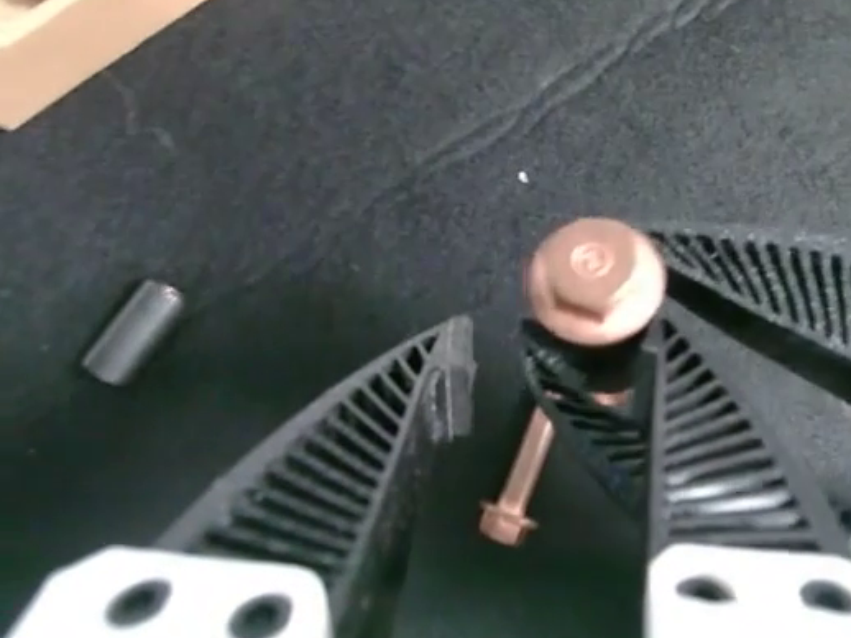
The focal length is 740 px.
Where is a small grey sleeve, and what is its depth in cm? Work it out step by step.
Position in the image: (133, 331)
Edges: (98, 378), (170, 286)
Size in pixels = √((170 - 98)² + (378 - 286)²) = 117 px
Physical size ≈ 4.1 cm
Depth = focal length · physical size / size in pixels = 740 · 4.1 / 117 = 25.9 cm
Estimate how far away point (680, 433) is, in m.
0.099
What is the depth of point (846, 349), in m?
0.128
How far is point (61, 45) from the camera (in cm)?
26.0
